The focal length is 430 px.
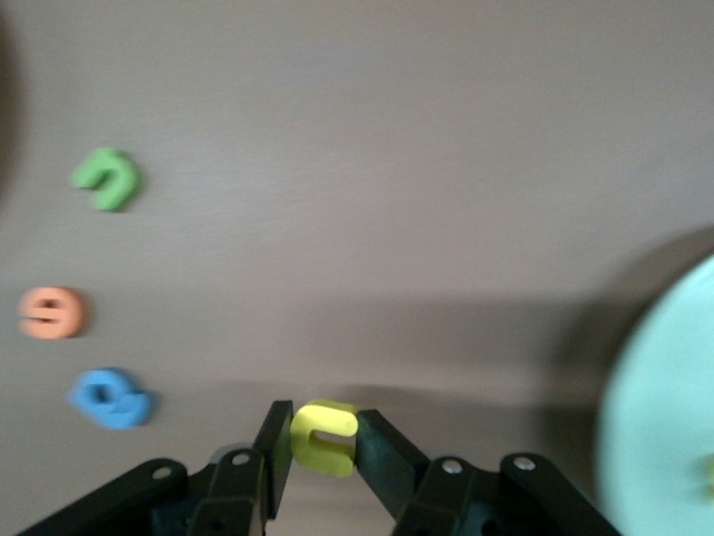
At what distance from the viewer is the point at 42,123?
0.211 meters

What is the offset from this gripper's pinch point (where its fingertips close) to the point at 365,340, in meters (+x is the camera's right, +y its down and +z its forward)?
(0.013, -0.026, 0.042)

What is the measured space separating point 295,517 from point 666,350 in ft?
0.623

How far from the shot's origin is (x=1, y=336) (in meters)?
0.217

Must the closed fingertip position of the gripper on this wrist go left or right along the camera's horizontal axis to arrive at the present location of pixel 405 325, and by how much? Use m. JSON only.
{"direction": "right", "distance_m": 0.032}

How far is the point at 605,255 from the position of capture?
195mm

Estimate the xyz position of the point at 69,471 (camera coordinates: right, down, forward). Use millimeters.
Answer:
(-148, 103, 218)

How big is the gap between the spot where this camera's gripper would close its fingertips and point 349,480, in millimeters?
62

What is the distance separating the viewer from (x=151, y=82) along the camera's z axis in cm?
20.6

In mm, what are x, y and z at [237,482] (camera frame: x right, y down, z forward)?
(-31, 53, 108)

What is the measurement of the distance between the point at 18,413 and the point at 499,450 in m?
0.241

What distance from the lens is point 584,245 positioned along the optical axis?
0.643 feet

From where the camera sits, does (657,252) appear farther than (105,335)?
No

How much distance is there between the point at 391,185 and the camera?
0.202 m

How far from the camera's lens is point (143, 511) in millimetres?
98

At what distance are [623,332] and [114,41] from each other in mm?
277

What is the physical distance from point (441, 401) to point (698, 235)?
13.8cm

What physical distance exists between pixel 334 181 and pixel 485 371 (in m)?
0.114

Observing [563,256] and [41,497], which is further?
[41,497]

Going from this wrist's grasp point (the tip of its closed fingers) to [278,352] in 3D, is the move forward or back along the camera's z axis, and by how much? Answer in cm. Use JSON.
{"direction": "forward", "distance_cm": 4.5}

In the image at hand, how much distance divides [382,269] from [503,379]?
0.076 metres

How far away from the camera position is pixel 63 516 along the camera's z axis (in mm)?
96

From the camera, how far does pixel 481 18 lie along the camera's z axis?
0.195m

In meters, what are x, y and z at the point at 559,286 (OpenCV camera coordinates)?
(0.092, 0.008, 0.198)
